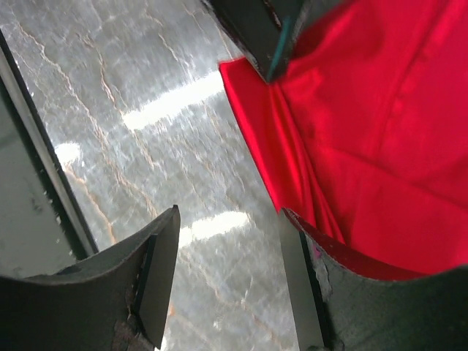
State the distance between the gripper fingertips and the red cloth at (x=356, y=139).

0.104 metres

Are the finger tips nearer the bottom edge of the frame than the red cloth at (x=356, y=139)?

yes

